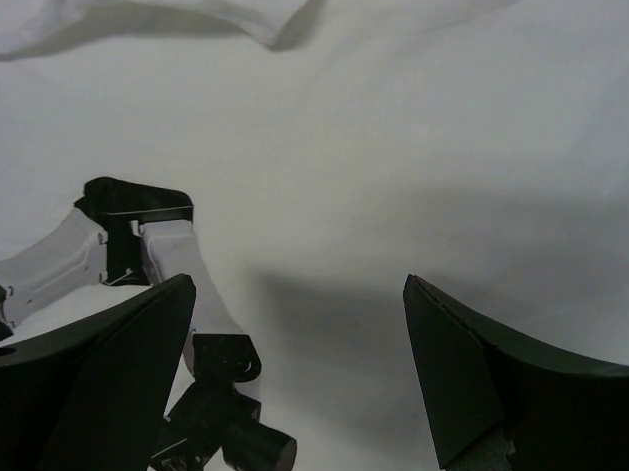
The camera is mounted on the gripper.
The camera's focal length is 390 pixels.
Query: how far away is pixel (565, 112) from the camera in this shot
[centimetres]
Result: 14.4 cm
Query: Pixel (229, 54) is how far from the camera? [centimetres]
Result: 17.8 cm
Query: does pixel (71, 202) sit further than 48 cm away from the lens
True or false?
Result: false
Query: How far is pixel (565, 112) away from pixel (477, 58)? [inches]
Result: 1.5 in
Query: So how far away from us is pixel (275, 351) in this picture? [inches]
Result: 7.8 in
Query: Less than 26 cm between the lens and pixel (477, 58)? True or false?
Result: true
